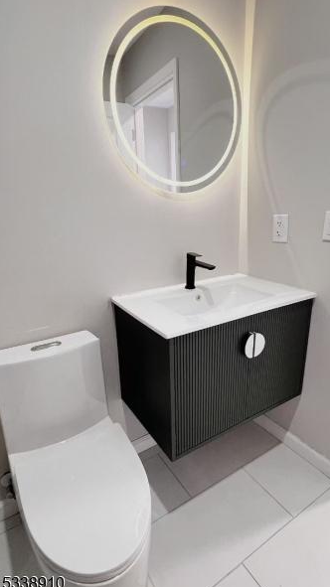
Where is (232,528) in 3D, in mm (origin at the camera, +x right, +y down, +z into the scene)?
(257, 901, 1161)

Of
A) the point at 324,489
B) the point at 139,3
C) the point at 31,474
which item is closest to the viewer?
the point at 31,474

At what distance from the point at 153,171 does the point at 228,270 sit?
627mm

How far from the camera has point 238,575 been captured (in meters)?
1.02

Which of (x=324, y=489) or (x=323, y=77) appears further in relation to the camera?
(x=324, y=489)

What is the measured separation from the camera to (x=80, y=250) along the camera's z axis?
1.16 meters

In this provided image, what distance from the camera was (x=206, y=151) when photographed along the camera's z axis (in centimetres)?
137

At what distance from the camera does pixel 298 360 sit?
1.37 meters

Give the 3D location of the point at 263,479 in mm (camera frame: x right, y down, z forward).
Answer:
(445, 837, 1367)

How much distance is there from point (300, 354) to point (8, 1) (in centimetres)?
163

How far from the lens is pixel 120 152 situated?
116 centimetres

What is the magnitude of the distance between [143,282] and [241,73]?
3.41 feet

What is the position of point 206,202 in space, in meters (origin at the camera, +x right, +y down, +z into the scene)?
(0.19, -0.42, 1.41)

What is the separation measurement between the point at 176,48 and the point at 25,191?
84 cm

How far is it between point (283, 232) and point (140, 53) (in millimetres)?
910

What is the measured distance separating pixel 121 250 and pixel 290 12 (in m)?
1.11

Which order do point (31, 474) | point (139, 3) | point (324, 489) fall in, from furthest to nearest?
point (324, 489) → point (139, 3) → point (31, 474)

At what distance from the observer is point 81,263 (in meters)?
1.17

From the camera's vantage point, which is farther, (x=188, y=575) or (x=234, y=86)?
(x=234, y=86)

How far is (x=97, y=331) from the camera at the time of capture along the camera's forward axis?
1281mm

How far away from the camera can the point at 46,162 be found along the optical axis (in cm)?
104

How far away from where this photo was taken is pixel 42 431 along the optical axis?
3.41 ft
